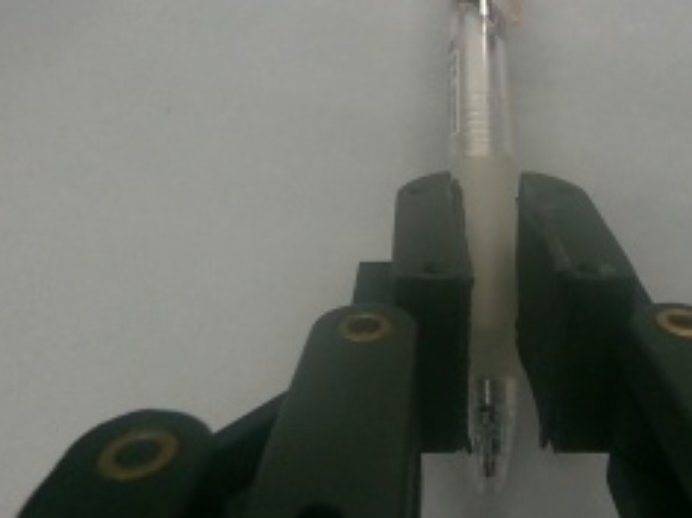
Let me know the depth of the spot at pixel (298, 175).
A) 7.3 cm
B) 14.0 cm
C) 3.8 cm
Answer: B
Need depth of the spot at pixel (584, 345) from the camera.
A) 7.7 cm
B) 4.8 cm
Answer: A
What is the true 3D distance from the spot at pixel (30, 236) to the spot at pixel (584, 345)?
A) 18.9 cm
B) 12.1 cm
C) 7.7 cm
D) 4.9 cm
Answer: B
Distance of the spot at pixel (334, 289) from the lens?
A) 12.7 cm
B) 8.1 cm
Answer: A
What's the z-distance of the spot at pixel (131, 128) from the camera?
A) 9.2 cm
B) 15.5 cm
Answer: B
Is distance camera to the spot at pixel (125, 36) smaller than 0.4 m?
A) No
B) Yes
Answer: B
